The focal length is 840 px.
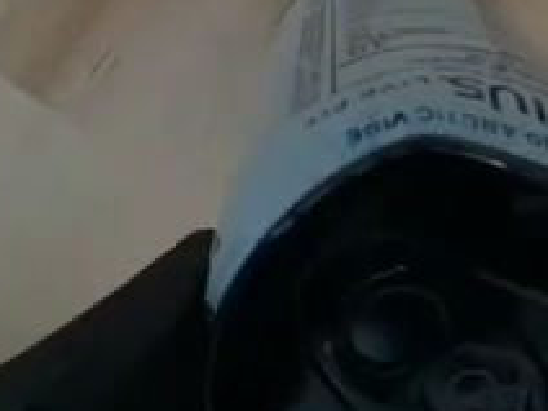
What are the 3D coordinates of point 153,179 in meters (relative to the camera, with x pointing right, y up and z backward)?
(-0.033, 0.008, -0.242)

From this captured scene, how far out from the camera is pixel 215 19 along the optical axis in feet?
0.739

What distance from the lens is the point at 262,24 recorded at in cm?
22.5

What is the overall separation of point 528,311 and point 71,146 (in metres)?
0.177

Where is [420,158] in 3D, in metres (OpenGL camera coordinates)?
(0.014, 0.004, -0.078)

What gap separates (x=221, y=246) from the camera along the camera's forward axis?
0.092 meters

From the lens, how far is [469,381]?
0.086 metres

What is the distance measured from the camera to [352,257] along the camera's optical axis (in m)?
0.083

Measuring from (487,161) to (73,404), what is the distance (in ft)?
0.135

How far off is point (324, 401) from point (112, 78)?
0.161m

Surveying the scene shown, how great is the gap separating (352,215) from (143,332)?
0.86 inches

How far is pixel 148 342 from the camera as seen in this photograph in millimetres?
75

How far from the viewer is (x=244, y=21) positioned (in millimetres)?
225

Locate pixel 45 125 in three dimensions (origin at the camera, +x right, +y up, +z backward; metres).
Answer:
(-0.061, 0.022, -0.237)

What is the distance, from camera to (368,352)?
0.086 meters

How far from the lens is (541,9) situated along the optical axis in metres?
0.222
